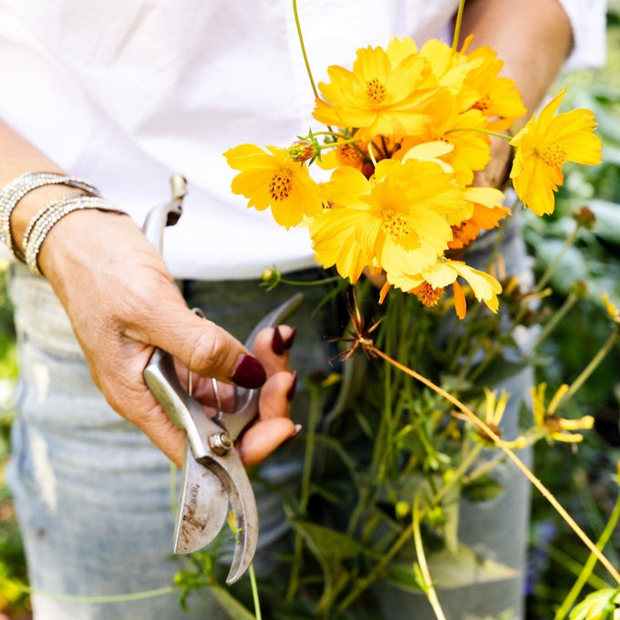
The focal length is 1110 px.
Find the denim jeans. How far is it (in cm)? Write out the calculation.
Pixel: (129, 476)
Edges: (15, 450), (526, 512)
Size in pixels = sqrt((526 - 15)^2 + (512 - 450)^2) = 515 px
Physical size ≈ 36.7 cm
Distance = focal length * physical size / size in pixels = 1110 * 36.7 / 515 = 79.1 cm
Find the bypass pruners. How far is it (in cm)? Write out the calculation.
Pixel: (209, 435)
Edges: (173, 178), (228, 583)
Size in pixels = sqrt((228 - 173)^2 + (583 - 178)^2) = 409 px
Physical size ≈ 21.8 cm
Distance = focal length * physical size / size in pixels = 1110 * 21.8 / 409 = 59.2 cm
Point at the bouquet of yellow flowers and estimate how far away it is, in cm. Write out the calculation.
Pixel: (414, 167)
Edges: (250, 205), (594, 123)
Size in pixels = sqrt((594 - 250)^2 + (205 - 123)^2) = 354 px
Physical size ≈ 16.0 cm
Distance = focal length * physical size / size in pixels = 1110 * 16.0 / 354 = 50.2 cm
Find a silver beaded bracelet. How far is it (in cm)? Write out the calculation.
Pixel: (52, 220)
Edges: (24, 249), (95, 196)
Size in pixels = sqrt((95 - 24)^2 + (249 - 196)^2) = 89 px
Physical size ≈ 5.0 cm
Distance = focal length * physical size / size in pixels = 1110 * 5.0 / 89 = 62.4 cm
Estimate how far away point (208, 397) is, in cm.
66.3
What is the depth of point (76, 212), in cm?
62.5
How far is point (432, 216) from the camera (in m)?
0.490
